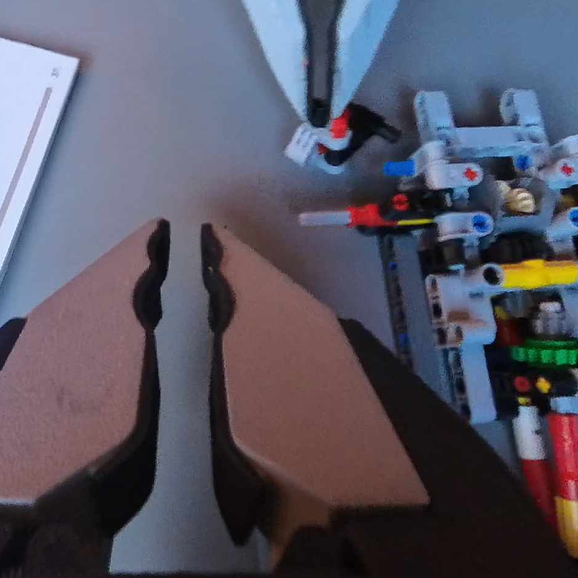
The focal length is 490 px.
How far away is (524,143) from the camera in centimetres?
18.5

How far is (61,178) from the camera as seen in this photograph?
159mm

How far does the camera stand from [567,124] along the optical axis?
0.215 m

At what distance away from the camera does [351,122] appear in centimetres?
17.6

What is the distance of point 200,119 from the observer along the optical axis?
176 millimetres

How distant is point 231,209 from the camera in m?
0.173

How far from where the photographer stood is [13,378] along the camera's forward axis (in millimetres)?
75

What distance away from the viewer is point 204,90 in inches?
7.01
